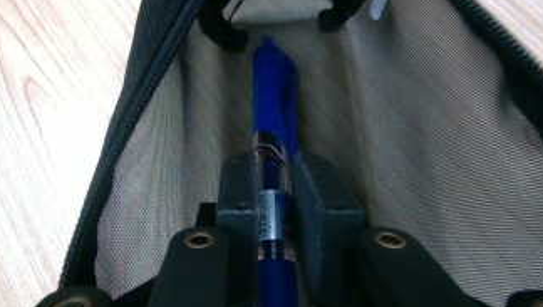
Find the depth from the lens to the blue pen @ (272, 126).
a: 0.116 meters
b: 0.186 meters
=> a
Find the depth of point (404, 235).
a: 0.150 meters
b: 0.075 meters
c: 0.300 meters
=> b
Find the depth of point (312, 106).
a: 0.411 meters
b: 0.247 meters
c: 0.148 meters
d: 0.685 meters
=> c
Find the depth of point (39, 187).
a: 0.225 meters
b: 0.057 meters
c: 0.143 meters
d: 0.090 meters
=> c
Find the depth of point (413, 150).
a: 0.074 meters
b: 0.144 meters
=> b
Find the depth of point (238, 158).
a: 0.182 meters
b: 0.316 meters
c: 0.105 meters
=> c
